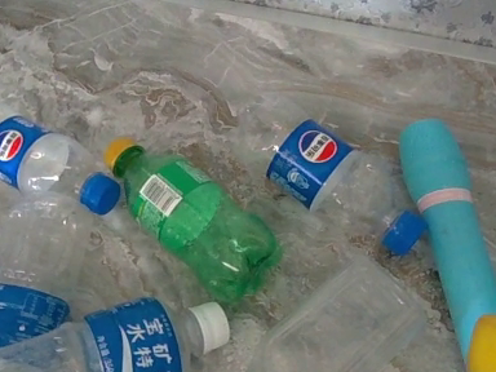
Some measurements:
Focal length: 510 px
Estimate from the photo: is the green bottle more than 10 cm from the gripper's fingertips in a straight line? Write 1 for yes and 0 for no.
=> 1
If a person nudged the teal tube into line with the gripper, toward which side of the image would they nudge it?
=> left
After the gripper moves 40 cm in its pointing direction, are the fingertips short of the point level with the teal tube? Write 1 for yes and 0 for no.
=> 0
